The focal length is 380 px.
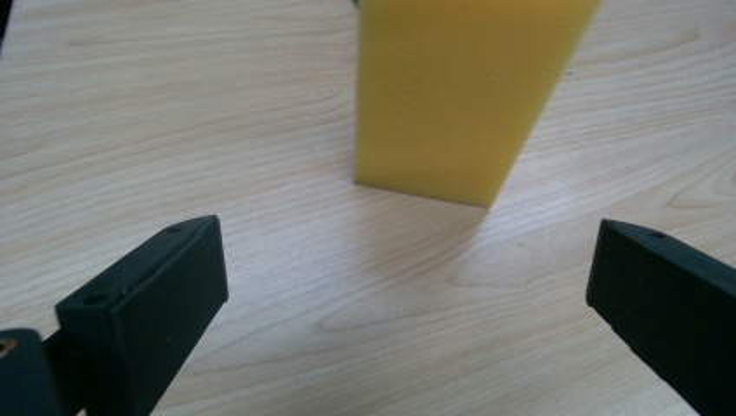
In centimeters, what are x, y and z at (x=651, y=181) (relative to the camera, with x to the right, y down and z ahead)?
(15.4, -1.5, 20.3)

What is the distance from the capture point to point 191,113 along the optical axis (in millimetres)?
211

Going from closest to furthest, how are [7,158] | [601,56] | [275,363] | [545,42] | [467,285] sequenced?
1. [545,42]
2. [275,363]
3. [467,285]
4. [7,158]
5. [601,56]

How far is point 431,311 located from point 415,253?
2.7cm

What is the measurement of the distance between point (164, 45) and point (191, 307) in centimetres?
23.1

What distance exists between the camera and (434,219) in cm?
18.1

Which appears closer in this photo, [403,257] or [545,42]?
[545,42]

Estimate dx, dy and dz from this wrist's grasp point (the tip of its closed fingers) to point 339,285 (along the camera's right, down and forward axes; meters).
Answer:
(-0.022, 0.025, 0.046)

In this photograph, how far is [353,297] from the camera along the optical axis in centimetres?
15.7

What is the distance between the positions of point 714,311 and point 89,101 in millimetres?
273

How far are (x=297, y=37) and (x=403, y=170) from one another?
0.145 m

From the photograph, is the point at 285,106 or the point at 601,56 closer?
the point at 285,106

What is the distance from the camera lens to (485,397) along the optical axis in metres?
0.139

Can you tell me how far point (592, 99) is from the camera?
23.9 cm

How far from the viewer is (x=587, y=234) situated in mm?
181

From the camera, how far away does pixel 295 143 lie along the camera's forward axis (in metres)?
0.204

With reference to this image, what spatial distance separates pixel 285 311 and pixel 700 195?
0.222 meters

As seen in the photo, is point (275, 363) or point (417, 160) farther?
point (417, 160)

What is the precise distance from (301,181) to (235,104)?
69mm

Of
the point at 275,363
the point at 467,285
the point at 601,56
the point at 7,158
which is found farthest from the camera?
the point at 601,56

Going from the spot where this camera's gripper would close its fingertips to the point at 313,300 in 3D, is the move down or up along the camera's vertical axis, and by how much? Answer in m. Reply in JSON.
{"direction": "down", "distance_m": 0.031}

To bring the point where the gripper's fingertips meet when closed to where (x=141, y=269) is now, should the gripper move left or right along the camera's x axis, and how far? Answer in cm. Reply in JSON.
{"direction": "left", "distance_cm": 4.9}

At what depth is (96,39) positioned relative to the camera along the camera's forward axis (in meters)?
0.243

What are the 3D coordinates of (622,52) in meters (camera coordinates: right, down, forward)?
(0.184, -0.113, 0.270)

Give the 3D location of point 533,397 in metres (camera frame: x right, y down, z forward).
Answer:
(0.062, 0.071, 0.140)

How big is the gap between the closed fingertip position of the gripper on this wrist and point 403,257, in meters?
0.058

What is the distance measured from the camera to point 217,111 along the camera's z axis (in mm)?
213
